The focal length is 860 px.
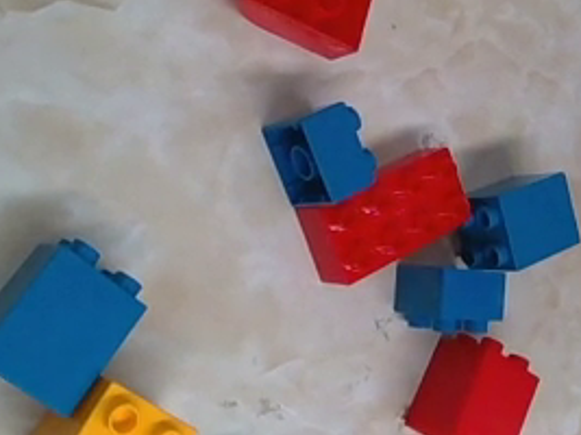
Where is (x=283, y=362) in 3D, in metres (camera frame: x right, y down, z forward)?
(-0.001, 0.053, 0.321)

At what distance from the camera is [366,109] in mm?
339

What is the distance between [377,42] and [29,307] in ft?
0.558

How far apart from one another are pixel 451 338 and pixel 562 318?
72 mm

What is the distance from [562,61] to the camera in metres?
0.389

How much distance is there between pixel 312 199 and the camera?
31.1 cm

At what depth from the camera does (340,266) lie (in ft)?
1.024

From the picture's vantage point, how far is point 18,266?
11.04 inches

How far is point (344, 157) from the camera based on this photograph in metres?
0.298

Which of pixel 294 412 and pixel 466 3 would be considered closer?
pixel 294 412

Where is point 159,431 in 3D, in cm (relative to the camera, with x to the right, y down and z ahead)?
(-3.7, 6.2, 25.8)

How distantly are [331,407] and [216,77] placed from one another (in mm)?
131

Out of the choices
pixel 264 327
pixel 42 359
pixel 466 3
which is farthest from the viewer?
pixel 466 3

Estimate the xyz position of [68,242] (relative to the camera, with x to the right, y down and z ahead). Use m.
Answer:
(-0.065, 0.007, 0.267)

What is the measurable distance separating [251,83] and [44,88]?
0.072m

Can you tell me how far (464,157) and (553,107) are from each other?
59mm

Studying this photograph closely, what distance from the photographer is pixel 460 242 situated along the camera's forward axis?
35.7cm

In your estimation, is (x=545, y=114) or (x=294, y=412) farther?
(x=545, y=114)

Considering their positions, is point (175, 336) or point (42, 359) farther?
point (175, 336)

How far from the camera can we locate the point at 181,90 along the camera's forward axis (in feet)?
0.999

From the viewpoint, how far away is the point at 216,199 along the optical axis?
310 mm

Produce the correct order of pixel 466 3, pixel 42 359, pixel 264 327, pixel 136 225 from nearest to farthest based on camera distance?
pixel 42 359, pixel 136 225, pixel 264 327, pixel 466 3

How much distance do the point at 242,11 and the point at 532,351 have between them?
0.196 meters
